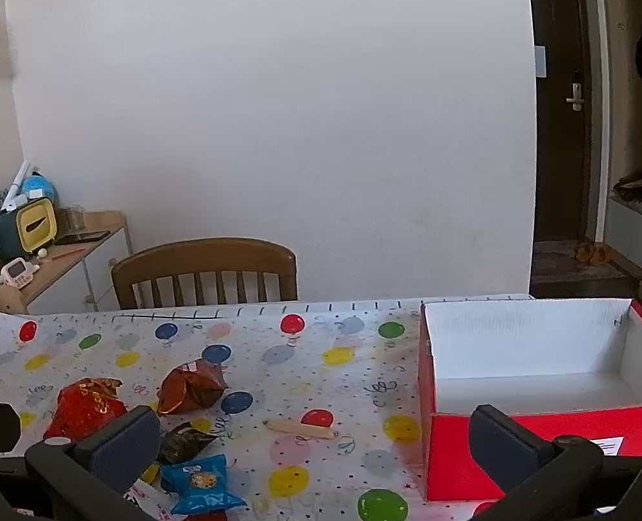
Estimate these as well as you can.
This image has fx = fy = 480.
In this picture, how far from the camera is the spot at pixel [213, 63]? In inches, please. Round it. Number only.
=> 50
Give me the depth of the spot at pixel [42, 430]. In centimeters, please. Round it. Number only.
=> 51
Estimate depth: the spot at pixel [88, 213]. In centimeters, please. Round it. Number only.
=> 140
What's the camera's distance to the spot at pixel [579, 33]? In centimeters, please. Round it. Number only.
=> 257
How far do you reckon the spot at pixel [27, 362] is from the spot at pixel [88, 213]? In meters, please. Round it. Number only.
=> 0.83
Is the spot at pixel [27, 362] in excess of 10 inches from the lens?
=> yes
